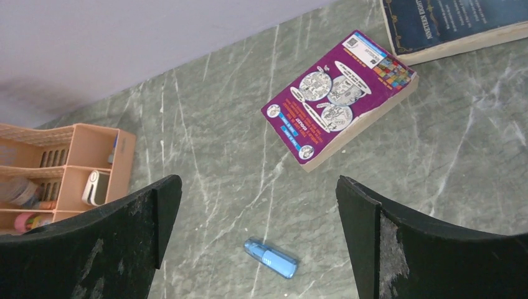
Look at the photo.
Q: How much does the wrist need to advance for the fingertips to be even with the purple book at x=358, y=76? Answer in a sentence.
A: Along the tool axis, the purple book sits beyond the tool tip by 25.1 cm.
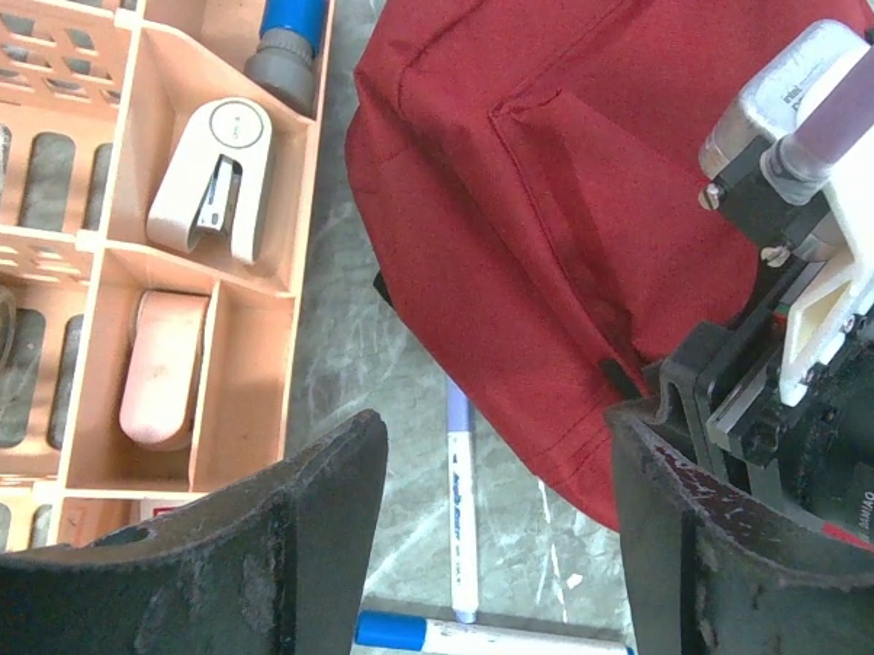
Q: How much does the wrist need to advance for the fingertips to be even with the red fabric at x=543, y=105? Answer in a sentence.
A: Along the tool axis, the red fabric sits beyond the tool tip by 16.3 cm.
